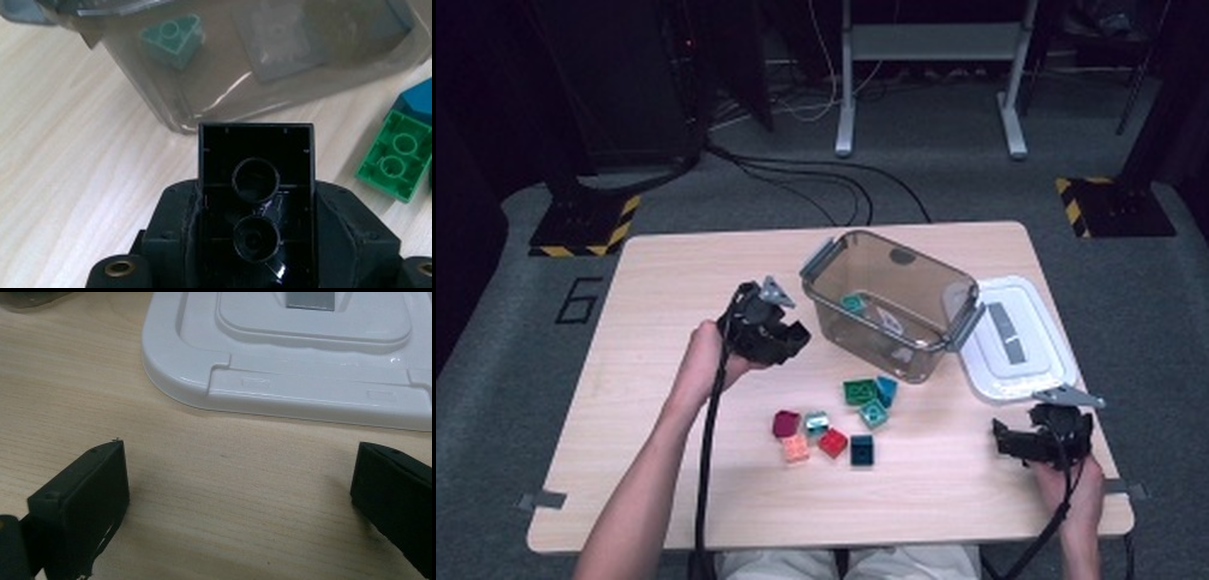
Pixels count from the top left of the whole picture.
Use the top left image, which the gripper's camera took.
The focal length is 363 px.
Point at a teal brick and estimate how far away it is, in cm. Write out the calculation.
Location: (172, 38)
Endpoints: (150, 53), (200, 34)
Size in pixels = √((200 − 150)² + (53 − 34)²) = 53 px
Real size ≈ 2.2 cm
Depth = focal length × real size ÷ size in pixels = 363 × 2.2 ÷ 53 = 15.1 cm
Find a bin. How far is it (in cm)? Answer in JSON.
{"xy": [271, 69], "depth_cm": 19.2}
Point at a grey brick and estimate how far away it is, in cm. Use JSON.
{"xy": [279, 46], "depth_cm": 17.4}
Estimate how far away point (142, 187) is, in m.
0.236
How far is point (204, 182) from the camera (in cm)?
10.1
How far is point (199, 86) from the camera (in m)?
0.188
